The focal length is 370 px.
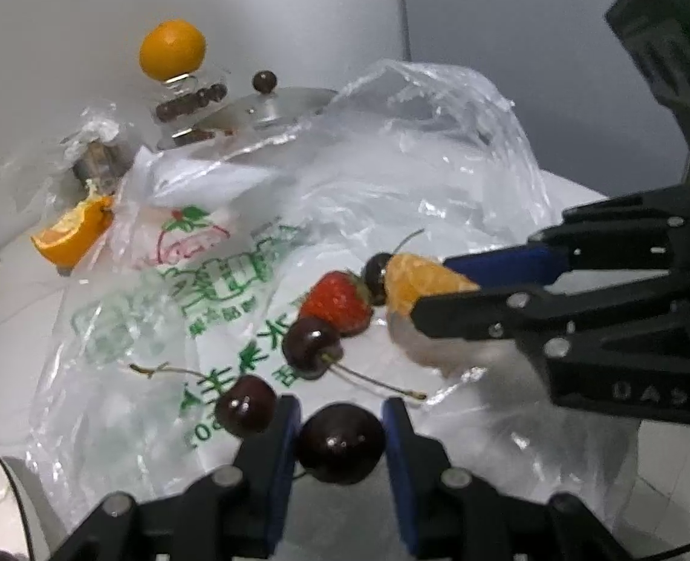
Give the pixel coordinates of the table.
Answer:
(9,313)

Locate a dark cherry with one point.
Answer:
(340, 443)

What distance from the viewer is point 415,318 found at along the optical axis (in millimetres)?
144

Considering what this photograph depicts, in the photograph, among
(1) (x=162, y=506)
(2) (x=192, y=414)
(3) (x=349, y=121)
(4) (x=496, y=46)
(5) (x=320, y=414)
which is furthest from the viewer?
(4) (x=496, y=46)

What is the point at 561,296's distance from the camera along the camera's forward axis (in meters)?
0.10

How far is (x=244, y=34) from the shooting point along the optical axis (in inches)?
21.95

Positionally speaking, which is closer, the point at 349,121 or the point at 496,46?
the point at 349,121

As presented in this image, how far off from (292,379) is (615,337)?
14.4cm

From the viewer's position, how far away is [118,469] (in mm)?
133

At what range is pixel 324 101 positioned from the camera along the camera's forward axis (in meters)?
0.39

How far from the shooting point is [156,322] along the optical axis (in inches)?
8.19

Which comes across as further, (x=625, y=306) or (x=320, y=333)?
(x=320, y=333)

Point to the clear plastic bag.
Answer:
(245, 288)

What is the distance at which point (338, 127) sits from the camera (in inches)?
8.47

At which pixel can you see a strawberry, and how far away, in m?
[335, 302], 0.180 m

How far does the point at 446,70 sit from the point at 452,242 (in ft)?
0.36

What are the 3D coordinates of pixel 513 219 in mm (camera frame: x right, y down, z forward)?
(102, -38, 207)

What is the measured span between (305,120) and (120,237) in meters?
0.12

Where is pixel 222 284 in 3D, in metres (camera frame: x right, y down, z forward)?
(-0.082, 0.002, 0.238)

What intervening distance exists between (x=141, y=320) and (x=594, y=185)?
0.61 m

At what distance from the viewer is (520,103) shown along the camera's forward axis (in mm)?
473
